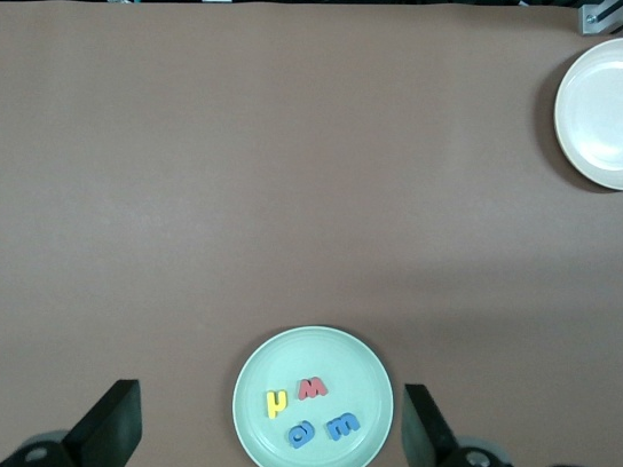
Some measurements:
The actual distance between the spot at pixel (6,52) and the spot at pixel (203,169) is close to 29.4 cm.
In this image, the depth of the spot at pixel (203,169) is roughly 57.1 cm.
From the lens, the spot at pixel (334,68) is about 58.7 cm away.
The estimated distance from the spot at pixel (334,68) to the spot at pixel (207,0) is 18.8 cm.
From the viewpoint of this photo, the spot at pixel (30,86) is 55.8 cm away.
